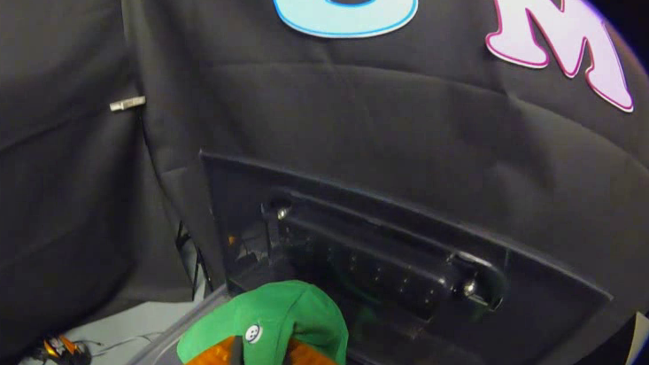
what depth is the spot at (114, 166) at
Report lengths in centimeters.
It's 71.9 centimeters away.

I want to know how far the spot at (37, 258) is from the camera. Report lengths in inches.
Maybe 21.4 inches.

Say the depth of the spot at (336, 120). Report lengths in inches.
I'd say 22.8 inches.

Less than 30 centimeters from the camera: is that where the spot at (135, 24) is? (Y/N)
N

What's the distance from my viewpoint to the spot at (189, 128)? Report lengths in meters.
It's roughly 0.745 meters from the lens.

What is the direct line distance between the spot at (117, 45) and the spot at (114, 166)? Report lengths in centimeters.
Roughly 44.2 centimeters.

